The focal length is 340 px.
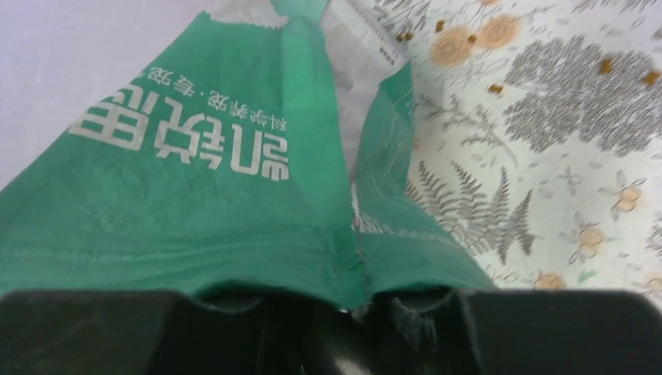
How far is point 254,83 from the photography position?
130 mm

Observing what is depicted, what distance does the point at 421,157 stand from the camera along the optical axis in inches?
12.61

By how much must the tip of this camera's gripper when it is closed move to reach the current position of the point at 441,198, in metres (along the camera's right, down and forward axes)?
(0.097, -0.012, 0.153)

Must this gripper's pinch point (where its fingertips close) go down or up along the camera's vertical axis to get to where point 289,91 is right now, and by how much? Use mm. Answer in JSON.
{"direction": "up", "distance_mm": 58}

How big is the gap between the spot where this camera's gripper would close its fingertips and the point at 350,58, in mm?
111

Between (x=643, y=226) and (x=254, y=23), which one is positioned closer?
(x=254, y=23)

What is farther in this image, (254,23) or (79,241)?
(254,23)

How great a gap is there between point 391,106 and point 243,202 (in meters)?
0.137

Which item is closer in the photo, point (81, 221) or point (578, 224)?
point (81, 221)

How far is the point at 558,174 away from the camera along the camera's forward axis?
0.250m

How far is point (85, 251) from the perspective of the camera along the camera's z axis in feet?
0.272

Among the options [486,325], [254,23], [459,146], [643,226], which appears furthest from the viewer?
[459,146]

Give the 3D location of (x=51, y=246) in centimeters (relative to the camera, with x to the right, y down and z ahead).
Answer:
(-6.9, 1.3, 8.1)

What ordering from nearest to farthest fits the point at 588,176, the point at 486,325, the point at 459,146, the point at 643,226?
the point at 486,325 → the point at 643,226 → the point at 588,176 → the point at 459,146

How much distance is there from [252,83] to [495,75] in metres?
0.239

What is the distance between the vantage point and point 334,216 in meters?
0.101

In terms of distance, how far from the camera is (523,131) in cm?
26.8

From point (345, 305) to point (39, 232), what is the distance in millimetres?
76

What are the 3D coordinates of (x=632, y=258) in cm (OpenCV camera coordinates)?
(19.5, 4.4, 21.8)

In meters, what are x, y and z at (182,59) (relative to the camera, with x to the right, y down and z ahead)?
(-0.055, -0.047, 0.121)

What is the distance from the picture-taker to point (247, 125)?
0.386 feet

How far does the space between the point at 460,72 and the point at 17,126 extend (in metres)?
0.558

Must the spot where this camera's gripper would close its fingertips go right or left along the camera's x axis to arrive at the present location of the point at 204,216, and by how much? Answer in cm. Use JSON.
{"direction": "left", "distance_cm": 3.5}

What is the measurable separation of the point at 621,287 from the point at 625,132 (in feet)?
0.343

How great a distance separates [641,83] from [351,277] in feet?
0.868

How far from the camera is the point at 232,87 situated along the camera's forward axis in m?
0.125

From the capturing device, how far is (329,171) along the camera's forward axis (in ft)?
0.363
